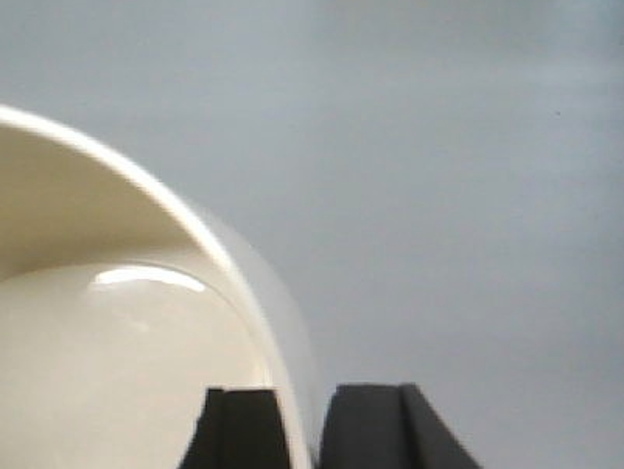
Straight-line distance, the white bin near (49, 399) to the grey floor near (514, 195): 1.48 m.
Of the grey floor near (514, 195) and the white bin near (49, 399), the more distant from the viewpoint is the grey floor.
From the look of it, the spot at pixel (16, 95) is 1.90 m from the camera.
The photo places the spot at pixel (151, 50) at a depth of 2.03 m.
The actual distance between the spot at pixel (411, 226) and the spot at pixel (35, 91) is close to 1.02 m.
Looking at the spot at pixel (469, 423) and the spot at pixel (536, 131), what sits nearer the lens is the spot at pixel (469, 423).
